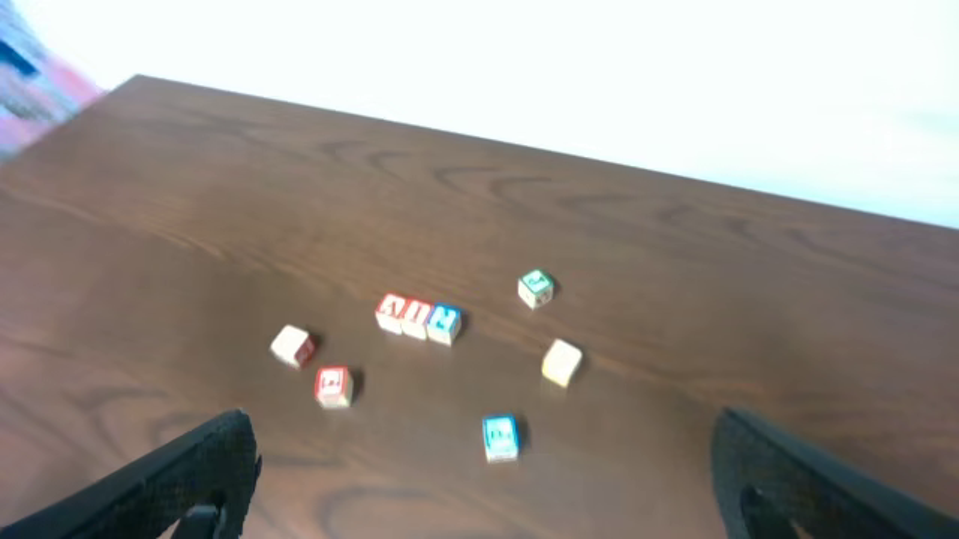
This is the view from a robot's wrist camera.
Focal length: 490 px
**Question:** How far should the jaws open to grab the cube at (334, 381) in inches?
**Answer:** I'd estimate 1.5 inches.

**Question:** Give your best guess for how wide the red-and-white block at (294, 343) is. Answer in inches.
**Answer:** My estimate is 1.6 inches.

